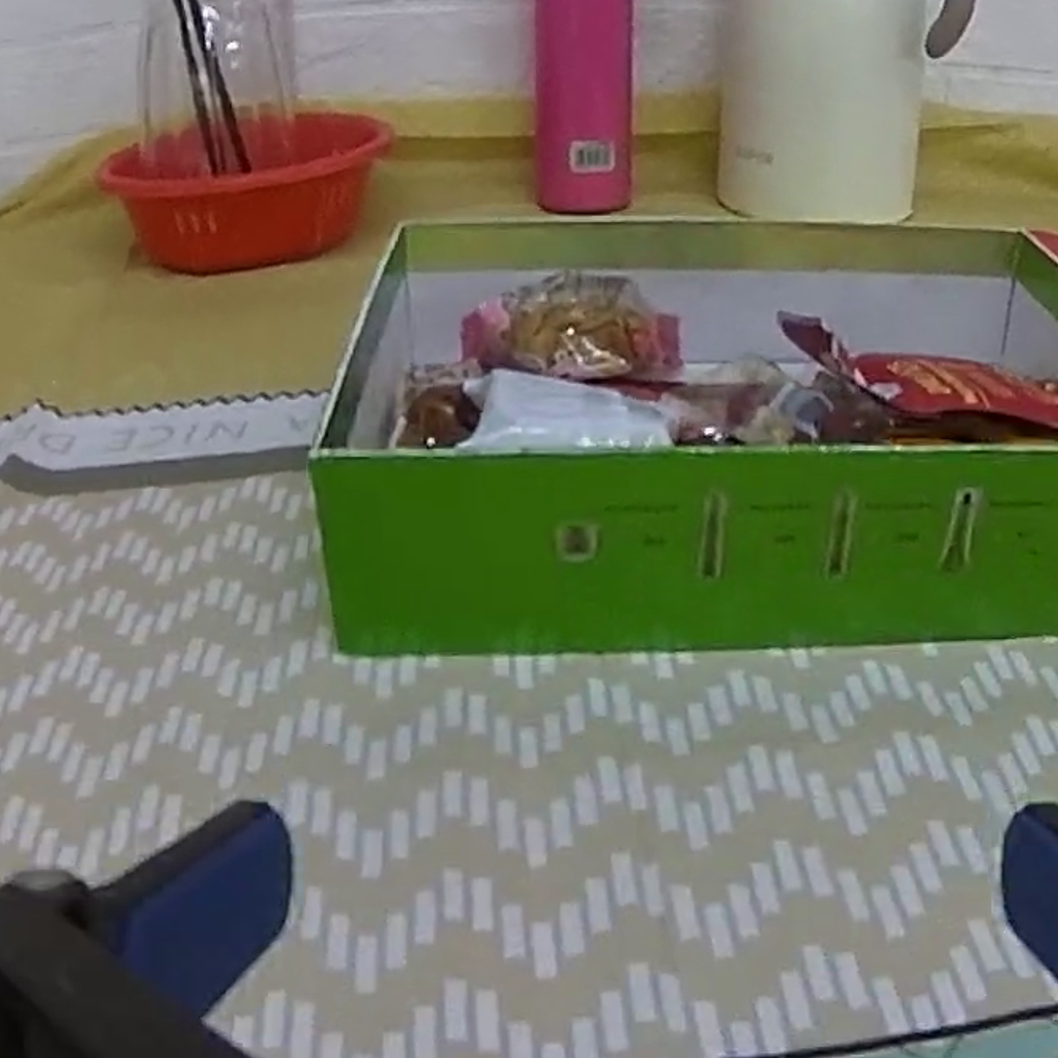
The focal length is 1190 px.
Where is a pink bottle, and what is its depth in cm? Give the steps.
Pixel: (579, 62)
Edge pixels: (532, 57), (634, 61)
Apparent span = sqrt((634 - 532)**2 + (61 - 57)**2) = 102 px
Physical span ~ 6.4 cm
Distance from the camera = focal length * physical span / apparent span = 1190 * 6.4 / 102 = 74.7 cm
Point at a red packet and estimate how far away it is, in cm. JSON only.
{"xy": [984, 398], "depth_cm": 38.9}
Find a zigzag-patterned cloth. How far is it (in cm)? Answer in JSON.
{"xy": [35, 679], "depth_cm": 32.6}
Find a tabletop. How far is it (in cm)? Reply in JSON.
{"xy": [479, 743], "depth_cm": 31.6}
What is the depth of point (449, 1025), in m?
0.239
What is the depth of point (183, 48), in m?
0.592
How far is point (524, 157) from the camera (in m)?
0.784
